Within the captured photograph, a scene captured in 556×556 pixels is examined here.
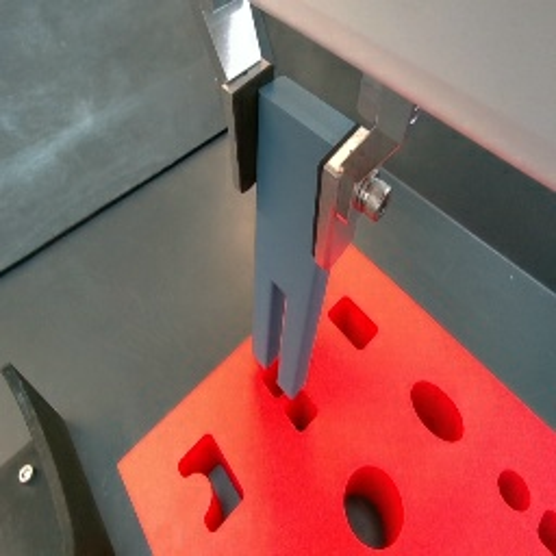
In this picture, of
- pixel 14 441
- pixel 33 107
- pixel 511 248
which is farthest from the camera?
pixel 33 107

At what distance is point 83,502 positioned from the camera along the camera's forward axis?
0.749ft

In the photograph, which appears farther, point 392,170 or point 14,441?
point 392,170

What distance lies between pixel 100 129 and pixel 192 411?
312 millimetres

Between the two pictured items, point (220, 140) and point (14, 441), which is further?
point (220, 140)

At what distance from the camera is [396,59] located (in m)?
0.076

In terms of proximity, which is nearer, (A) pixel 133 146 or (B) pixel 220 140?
(A) pixel 133 146

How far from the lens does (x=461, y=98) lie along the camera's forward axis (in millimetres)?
69

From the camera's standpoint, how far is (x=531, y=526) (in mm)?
195

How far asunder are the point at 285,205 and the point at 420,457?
0.519 ft

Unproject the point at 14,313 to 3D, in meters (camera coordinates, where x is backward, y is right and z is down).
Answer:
(-0.342, -0.262, 0.028)

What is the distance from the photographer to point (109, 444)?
0.275 metres

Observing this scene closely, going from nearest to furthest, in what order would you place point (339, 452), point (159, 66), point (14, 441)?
1. point (339, 452)
2. point (14, 441)
3. point (159, 66)

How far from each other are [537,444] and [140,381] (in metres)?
0.302

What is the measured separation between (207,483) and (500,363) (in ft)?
0.863

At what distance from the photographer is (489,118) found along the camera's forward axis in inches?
2.64

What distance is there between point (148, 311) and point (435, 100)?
0.314m

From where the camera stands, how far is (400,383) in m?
0.241

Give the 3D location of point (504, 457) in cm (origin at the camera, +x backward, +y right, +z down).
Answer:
(-21.4, 14.9, 8.6)

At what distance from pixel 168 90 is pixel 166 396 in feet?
1.017

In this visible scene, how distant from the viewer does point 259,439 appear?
0.735 feet

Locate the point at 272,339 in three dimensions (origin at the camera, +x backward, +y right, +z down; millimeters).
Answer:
(-210, 0, 29)

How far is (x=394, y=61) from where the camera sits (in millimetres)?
76
